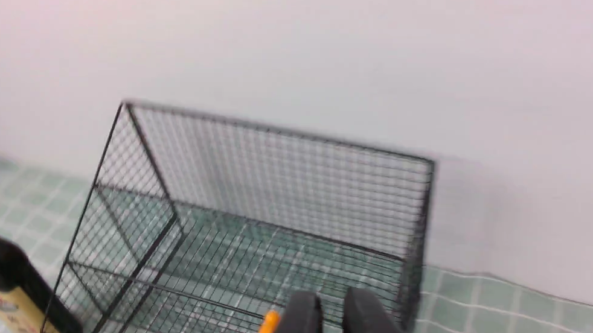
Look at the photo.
Prompt: The surface at (x=517, y=127) and the surface at (x=511, y=288): which is further from the camera?
Response: the surface at (x=511, y=288)

Prompt: Determine whether the surface at (x=95, y=113) is located at a distance greater than 18 inches from the camera. Write 1 for yes and 0 for no.
Response: 1

Prompt: Could you work out the distance between the surface at (x=279, y=286) and the surface at (x=95, y=113)?
Response: 13.7 inches

Prompt: Using depth, how far is the surface at (x=275, y=251) from the surface at (x=267, y=269)?
Response: 1.2 inches

Prompt: how far apart the surface at (x=517, y=127) and the surface at (x=511, y=288)
Response: 10.0 inches

Prompt: What's the depth to the surface at (x=220, y=128)?
Response: 26.5 inches

